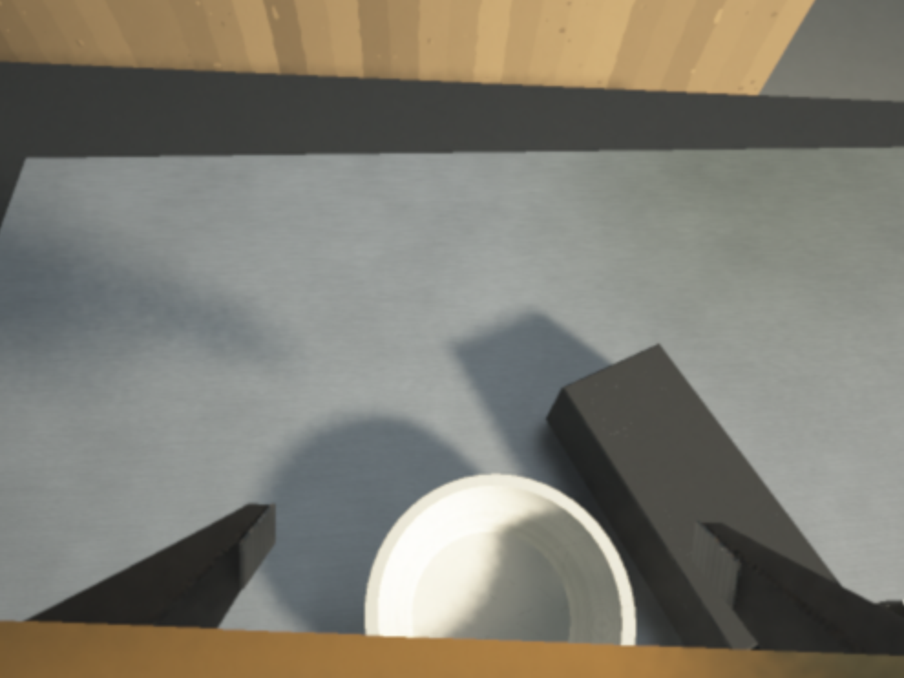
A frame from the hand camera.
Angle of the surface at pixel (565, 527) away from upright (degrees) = 14
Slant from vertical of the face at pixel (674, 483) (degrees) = 90
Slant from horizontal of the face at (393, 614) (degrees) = 67
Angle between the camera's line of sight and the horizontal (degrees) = 59
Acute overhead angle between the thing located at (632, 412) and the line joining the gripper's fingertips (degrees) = 61
